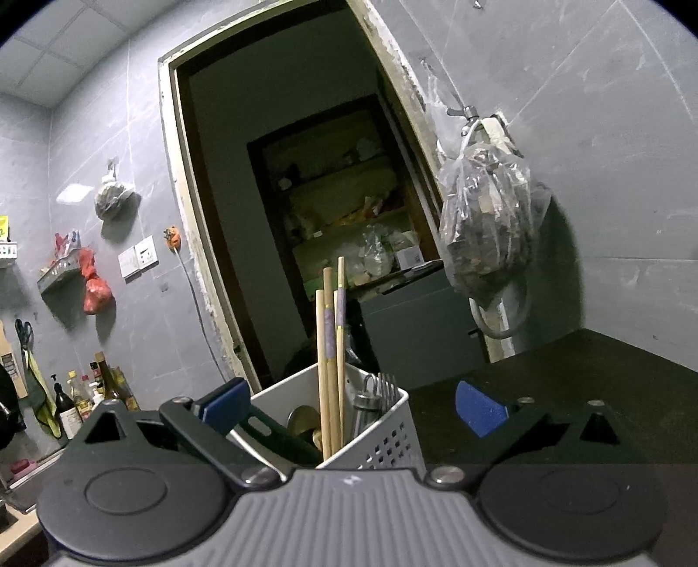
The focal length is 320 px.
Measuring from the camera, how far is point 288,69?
1682mm

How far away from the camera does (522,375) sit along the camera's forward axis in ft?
1.532

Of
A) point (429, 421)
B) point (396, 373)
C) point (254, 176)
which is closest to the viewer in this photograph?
point (429, 421)

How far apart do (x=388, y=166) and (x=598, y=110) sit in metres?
1.841

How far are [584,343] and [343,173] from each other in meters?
1.900

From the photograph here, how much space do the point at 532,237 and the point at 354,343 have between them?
4.819ft

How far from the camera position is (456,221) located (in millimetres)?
508

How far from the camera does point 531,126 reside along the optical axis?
1.553 ft

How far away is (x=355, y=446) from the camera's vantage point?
0.623ft

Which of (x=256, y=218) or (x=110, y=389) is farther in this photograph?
(x=256, y=218)

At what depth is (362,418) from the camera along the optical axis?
207 mm

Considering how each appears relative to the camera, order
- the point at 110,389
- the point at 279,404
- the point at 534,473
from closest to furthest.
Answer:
the point at 534,473 → the point at 279,404 → the point at 110,389

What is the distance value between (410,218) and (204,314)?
1500 millimetres

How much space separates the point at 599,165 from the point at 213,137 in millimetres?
2328

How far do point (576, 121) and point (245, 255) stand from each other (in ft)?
6.472

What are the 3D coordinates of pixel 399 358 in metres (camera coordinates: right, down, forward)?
(0.177, 0.212, 1.207)

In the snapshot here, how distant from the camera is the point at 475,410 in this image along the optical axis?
10.4cm

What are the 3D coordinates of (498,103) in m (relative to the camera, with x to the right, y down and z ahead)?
(0.314, -0.431, 0.551)

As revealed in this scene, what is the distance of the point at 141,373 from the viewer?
3.045 feet

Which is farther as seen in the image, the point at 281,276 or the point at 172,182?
the point at 281,276

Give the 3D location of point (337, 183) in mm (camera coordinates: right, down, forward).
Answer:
(-102, -791, 2061)

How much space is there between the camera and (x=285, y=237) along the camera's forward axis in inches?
81.72

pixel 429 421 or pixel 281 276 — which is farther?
pixel 281 276
